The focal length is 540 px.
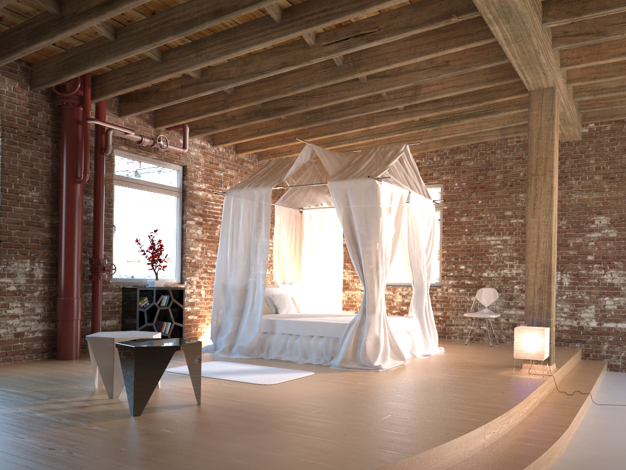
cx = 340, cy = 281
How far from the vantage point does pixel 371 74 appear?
660cm

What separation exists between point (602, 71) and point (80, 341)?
696 centimetres

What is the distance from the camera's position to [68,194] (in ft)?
20.5

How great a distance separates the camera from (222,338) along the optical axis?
6.83 metres

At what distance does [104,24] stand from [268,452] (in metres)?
4.50

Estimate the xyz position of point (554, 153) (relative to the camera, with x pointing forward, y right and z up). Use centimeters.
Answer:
(589, 234, 139)

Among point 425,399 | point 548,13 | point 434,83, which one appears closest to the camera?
point 425,399

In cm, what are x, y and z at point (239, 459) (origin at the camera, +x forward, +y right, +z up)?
(288, -53, -95)

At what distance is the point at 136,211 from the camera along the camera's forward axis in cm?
752

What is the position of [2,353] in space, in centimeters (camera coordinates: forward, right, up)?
(590, -369, -78)

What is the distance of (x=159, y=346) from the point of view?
12.5ft

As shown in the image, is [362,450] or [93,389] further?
[93,389]

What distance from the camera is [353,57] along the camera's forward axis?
606cm

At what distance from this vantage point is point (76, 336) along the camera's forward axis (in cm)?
633

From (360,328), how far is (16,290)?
12.7 ft

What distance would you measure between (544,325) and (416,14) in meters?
3.47

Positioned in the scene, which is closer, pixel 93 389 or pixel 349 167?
pixel 93 389

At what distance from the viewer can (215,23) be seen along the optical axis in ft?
15.8

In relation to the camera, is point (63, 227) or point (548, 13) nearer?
point (548, 13)

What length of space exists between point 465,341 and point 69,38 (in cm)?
684

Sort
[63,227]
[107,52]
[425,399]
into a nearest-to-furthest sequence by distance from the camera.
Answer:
1. [425,399]
2. [107,52]
3. [63,227]

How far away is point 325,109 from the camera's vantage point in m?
7.62

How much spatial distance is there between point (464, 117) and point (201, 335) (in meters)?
5.18
